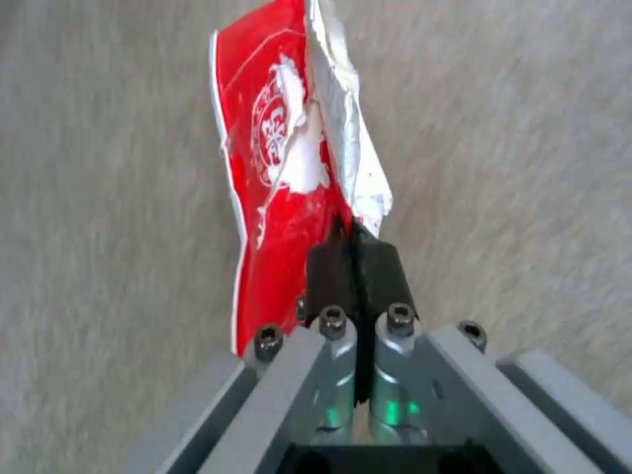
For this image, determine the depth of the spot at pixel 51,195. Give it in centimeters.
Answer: approximately 20.5 centimeters
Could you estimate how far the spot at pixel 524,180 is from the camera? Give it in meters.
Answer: approximately 0.234 meters
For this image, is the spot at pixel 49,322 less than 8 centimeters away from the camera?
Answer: no
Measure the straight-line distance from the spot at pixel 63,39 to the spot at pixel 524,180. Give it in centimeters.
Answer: approximately 34.6 centimeters
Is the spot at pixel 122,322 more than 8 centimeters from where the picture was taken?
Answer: yes
